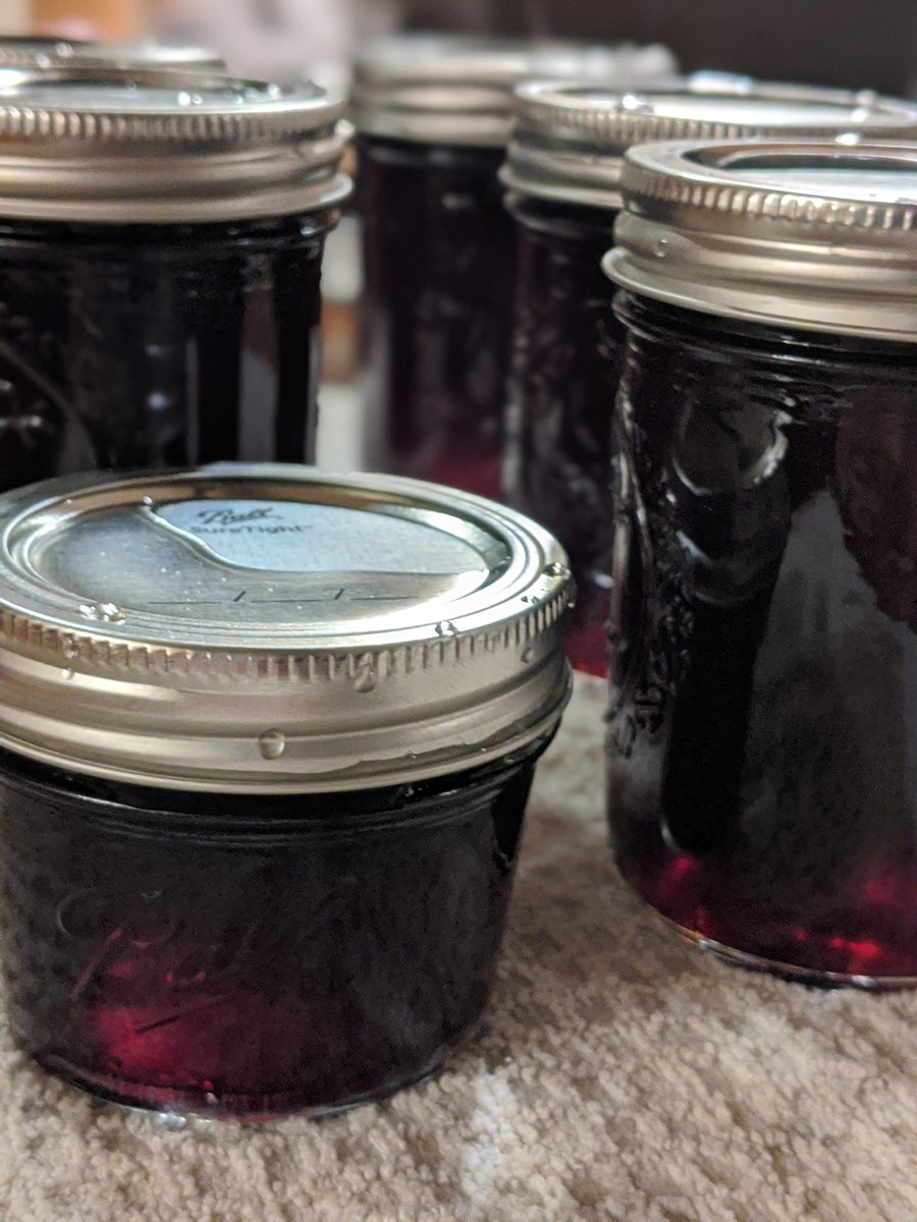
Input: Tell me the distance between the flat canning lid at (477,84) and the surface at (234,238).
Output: 109 millimeters
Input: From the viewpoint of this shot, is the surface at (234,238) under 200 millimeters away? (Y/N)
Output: N
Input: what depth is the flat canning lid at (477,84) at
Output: 502 millimeters
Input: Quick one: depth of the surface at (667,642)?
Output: 395 millimeters
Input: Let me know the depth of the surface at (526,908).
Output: 407 millimeters
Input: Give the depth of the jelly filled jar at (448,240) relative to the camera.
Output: 507 millimeters
